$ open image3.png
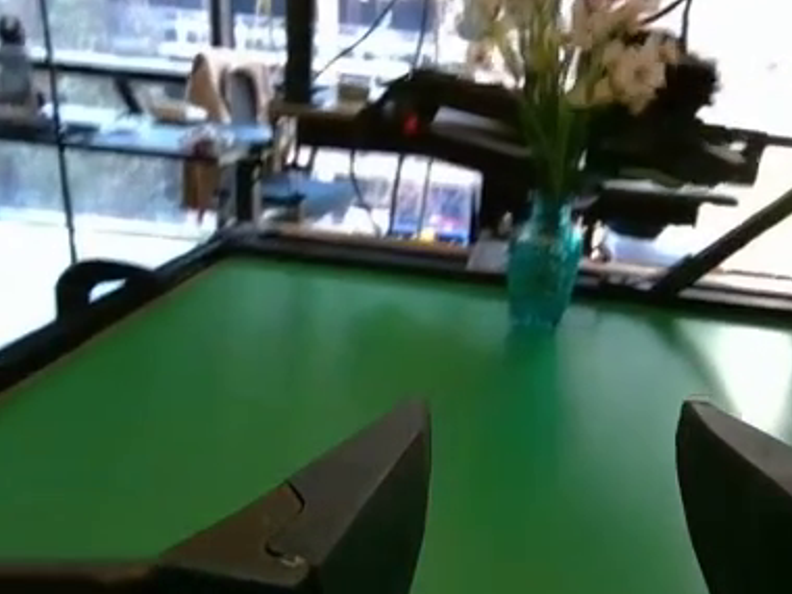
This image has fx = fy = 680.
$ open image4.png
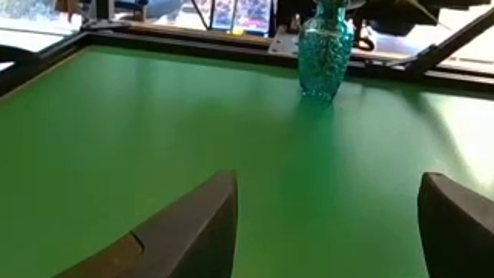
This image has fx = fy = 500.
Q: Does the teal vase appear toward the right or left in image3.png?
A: right
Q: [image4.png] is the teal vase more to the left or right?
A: right
